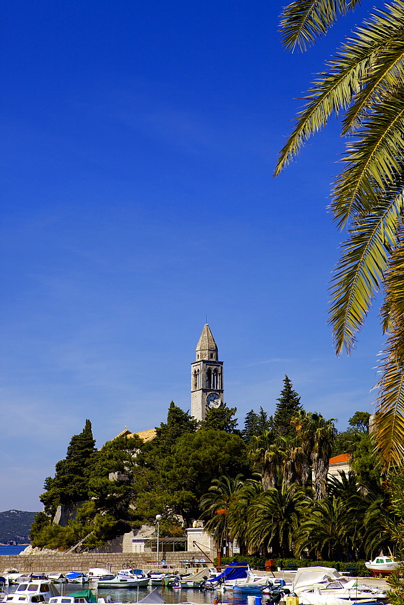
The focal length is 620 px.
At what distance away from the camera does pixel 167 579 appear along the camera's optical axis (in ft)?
131

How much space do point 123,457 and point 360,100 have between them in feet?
196

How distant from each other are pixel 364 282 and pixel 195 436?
174 feet

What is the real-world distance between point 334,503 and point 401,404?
2760cm

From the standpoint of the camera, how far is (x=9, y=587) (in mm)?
37625

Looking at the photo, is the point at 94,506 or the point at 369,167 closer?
the point at 369,167

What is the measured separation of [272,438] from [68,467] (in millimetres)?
35859

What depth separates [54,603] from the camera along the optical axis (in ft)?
88.5

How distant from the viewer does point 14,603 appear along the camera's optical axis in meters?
27.2

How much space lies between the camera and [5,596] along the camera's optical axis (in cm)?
2906

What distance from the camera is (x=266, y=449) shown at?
4469 cm

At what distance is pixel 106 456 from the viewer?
210 ft

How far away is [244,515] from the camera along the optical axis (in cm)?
4103

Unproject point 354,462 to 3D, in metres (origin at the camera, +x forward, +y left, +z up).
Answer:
(40.16, -9.87, -10.34)

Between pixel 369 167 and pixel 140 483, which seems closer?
pixel 369 167

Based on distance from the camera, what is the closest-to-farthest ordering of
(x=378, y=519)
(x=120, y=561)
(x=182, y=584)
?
(x=378, y=519), (x=182, y=584), (x=120, y=561)

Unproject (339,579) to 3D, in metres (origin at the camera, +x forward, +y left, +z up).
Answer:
(28.52, -6.32, -12.70)

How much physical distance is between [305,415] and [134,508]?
3014cm

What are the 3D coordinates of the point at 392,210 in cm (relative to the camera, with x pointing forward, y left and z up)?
(830, -255, 122)

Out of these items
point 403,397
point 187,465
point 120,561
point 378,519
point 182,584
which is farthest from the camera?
point 187,465

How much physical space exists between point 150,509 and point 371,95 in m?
51.4

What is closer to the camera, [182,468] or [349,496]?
[349,496]

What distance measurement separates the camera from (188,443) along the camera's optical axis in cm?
5847
